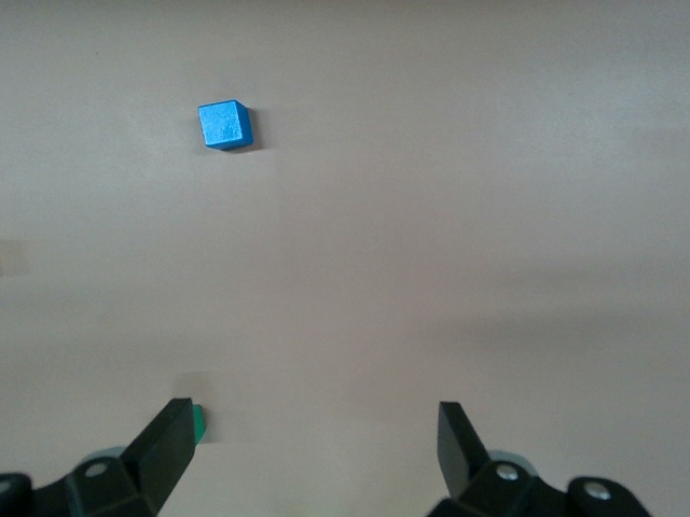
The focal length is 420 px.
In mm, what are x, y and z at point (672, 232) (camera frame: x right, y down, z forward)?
(438, -38, 558)

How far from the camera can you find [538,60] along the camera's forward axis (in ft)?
1.722

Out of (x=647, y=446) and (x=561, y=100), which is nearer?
(x=561, y=100)

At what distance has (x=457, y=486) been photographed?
0.418ft

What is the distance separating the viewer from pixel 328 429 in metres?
0.630

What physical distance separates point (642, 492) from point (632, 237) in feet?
1.303

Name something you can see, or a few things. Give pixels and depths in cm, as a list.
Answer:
- blue block (225, 125): 50.6 cm

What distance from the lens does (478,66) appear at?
529 millimetres

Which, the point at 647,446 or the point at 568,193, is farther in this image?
the point at 647,446

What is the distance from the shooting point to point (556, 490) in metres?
0.105

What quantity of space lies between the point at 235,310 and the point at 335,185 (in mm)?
229

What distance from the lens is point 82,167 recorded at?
570 millimetres

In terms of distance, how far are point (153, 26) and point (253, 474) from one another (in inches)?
25.87

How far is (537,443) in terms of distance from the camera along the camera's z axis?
0.622 meters

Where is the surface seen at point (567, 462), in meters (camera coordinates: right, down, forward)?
(0.333, 0.307, 0.626)

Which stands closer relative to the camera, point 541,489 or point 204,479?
point 541,489

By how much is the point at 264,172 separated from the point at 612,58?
469mm

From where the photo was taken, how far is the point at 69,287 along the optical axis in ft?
1.977
